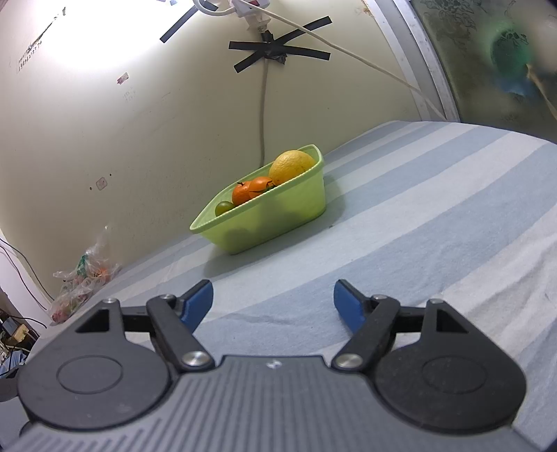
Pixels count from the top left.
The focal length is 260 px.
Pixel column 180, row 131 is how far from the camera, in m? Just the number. 0.497
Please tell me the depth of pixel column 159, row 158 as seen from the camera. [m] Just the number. 0.516
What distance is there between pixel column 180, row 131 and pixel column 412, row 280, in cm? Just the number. 50.9
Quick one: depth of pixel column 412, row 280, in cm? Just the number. 14.0
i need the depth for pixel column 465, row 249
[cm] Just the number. 13.1
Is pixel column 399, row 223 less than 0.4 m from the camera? Yes
